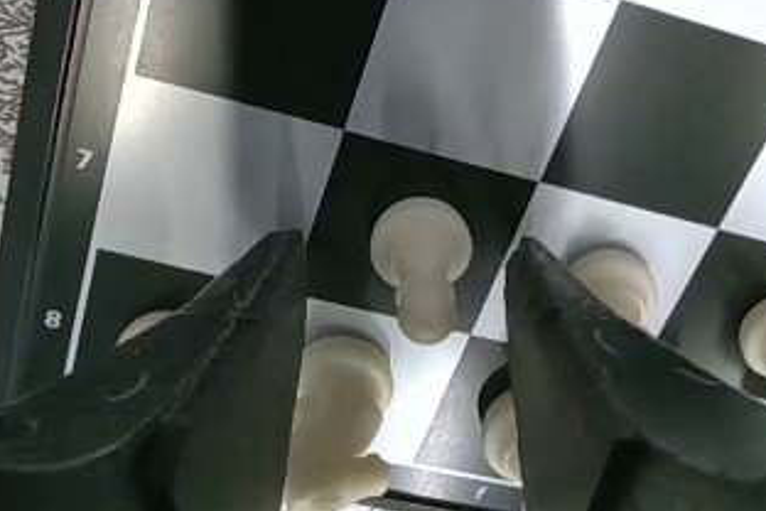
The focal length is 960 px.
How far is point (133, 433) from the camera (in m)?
0.07
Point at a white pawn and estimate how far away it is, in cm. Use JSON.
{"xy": [423, 246], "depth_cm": 14.5}
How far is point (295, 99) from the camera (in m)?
0.14
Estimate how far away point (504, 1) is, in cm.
13.5
